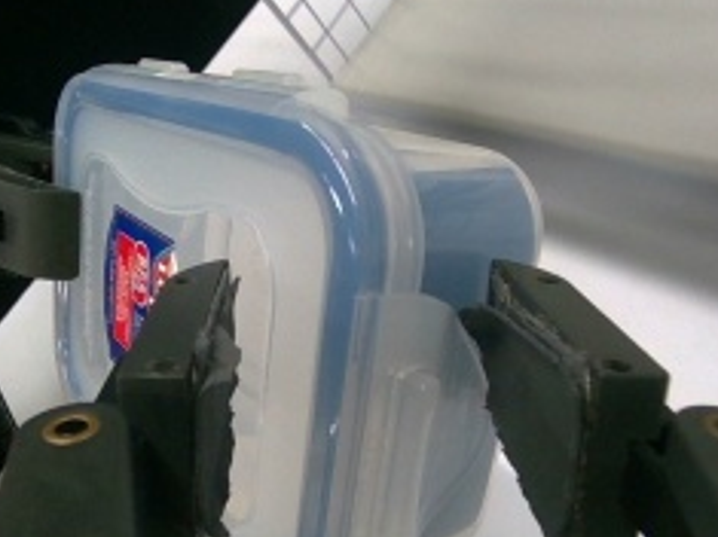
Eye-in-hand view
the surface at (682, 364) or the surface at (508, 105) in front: the surface at (682, 364)
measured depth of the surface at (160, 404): 64 millimetres
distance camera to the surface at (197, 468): 67 millimetres
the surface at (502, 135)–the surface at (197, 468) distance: 284 millimetres
